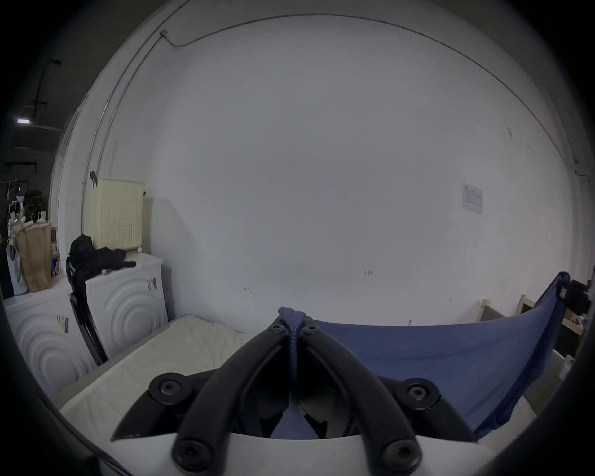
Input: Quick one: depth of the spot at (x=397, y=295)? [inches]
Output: About 32.9 in.
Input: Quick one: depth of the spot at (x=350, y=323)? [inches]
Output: About 34.8 in.
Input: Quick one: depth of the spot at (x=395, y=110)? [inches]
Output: About 28.9 in.
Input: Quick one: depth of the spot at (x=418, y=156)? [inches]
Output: About 29.5 in.
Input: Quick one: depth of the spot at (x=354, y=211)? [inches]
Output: About 32.9 in.
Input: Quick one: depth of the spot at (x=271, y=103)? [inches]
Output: About 32.7 in.
